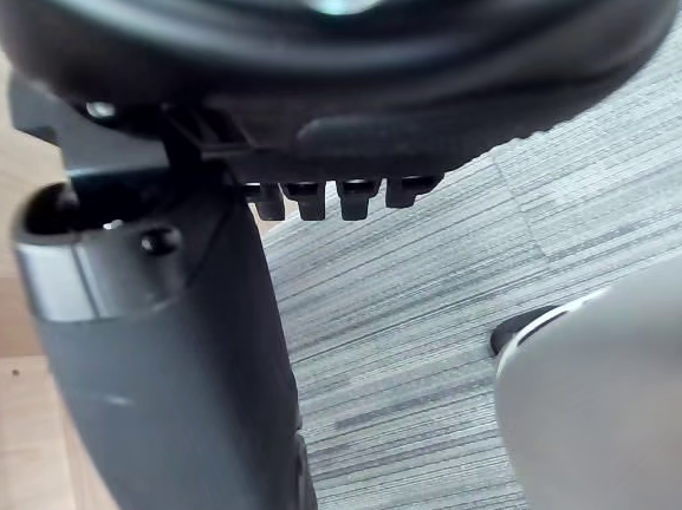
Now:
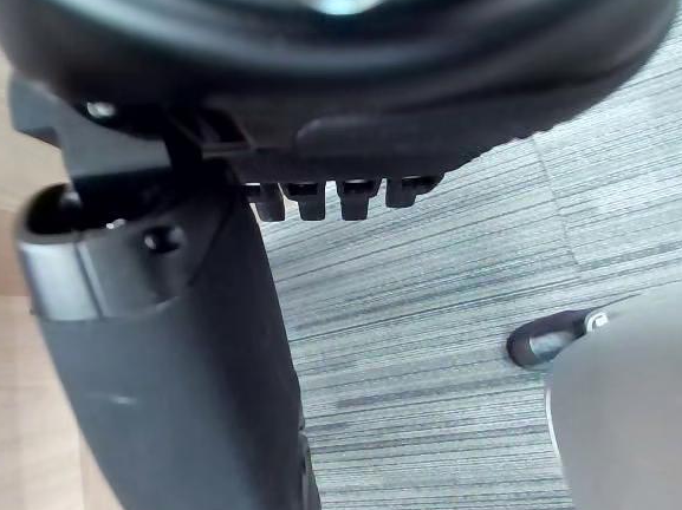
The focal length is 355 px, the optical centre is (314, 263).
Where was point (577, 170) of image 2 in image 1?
[530, 168]
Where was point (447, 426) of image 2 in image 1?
[446, 433]
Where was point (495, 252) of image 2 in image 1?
[467, 254]
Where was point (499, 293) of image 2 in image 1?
[476, 293]
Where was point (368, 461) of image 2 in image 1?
[373, 480]
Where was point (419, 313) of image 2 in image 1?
[403, 322]
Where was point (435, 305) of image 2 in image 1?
[418, 312]
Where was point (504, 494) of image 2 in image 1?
[512, 493]
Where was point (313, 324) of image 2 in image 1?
[302, 347]
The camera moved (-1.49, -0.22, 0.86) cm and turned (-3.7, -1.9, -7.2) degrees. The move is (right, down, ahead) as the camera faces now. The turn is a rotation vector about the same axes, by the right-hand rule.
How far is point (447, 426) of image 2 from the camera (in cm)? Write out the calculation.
Same point in image 1: (446, 433)
Lens distortion: small
Without the rotation = (446, 433) rotated by (3.7, 1.9, 7.2) degrees = (435, 423)
Shift in x = 435 - 447 = -12 px
Pixels from centre = 435 - 314 = 121 px
Depth = (focal length × move right - pixels from centre × move ahead) / shift = (355 × (-1.49) - 121 × 0.86) / (-12) = (-528.95 - 104.06) / (-12) = -633.01 / (-12) = 52.8 cm
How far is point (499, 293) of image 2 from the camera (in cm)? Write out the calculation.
Same point in image 1: (476, 293)
Lens distortion: small
Without the rotation = (476, 293) rotated by (3.7, 1.9, 7.2) degrees = (486, 291)
Shift in x = 486 - 499 = -13 px
Pixels from centre = 486 - 314 = 172 px
Depth = (focal length × move right - pixels from centre × move ahead) / shift = (355 × (-1.49) - 172 × 0.86) / (-13) = (-528.95 - 147.92) / (-13) = -676.87 / (-13) = 52.1 cm
